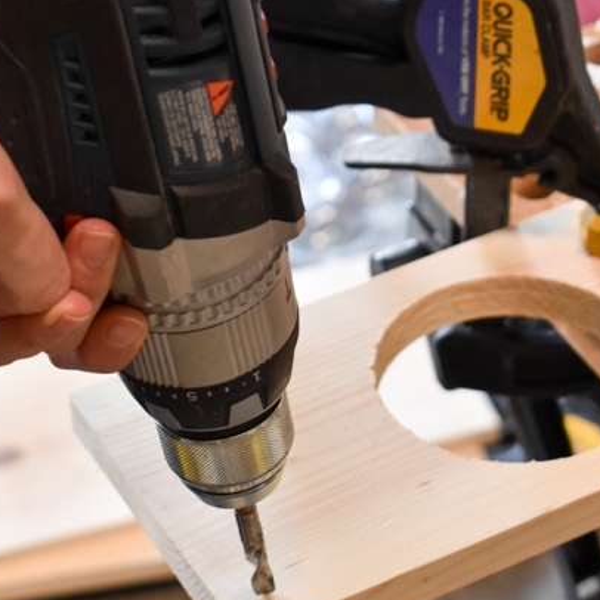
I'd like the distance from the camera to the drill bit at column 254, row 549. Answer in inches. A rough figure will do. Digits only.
25
